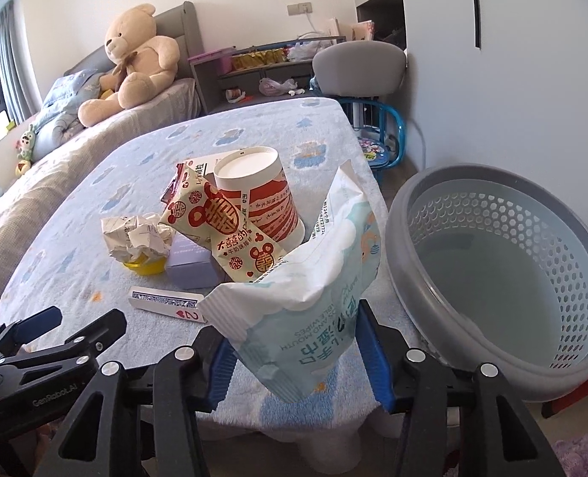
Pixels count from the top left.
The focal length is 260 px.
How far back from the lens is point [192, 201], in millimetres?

170 millimetres.

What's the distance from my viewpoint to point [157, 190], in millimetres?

366 millimetres.

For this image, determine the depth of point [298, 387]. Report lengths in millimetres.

100 millimetres.

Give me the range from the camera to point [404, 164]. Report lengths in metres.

1.053 metres.

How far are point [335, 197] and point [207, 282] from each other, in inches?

5.3 inches.

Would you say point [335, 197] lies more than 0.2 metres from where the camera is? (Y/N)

N.

